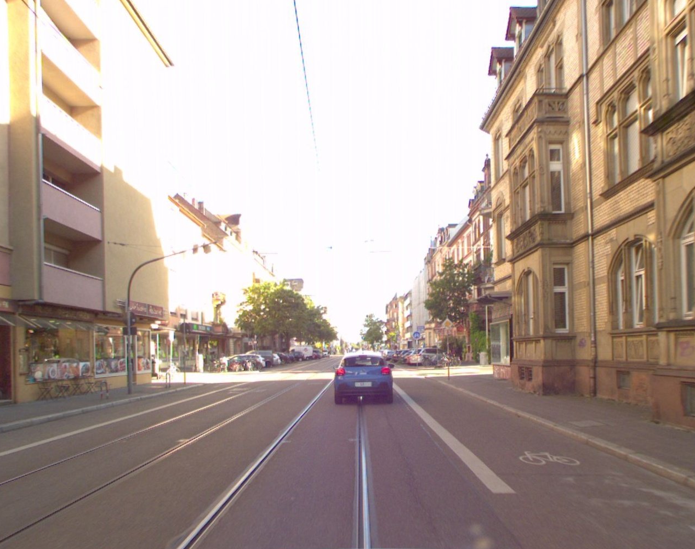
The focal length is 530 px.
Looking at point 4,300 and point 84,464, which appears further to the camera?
point 4,300

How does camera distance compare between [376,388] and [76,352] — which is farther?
[76,352]

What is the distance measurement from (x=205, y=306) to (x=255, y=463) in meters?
55.8

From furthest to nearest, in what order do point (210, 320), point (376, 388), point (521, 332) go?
point (210, 320), point (521, 332), point (376, 388)

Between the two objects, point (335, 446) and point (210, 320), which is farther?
point (210, 320)

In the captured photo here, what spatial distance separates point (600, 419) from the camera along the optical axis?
10.2m

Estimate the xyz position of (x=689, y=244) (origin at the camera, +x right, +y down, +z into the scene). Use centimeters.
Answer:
(615, -50, 960)

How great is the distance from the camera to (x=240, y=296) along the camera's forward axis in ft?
258

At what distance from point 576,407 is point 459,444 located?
216 inches

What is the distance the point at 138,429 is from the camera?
10.8m

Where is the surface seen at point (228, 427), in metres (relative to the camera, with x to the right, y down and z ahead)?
(-2.44, 3.13, 10.69)

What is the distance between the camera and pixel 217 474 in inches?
255

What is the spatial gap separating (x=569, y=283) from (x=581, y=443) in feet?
29.3

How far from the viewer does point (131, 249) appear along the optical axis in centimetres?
2507

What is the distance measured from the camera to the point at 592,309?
14952mm

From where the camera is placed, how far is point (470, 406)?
14.0 meters

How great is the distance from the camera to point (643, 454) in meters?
6.95

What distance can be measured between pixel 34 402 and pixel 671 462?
60.1 feet

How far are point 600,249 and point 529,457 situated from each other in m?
9.49

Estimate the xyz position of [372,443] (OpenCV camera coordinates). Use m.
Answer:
(0.41, 2.74, 8.40)

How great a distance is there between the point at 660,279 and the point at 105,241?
66.7 feet

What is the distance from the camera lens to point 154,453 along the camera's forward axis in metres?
8.09

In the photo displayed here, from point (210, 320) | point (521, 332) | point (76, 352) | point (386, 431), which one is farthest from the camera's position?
point (210, 320)
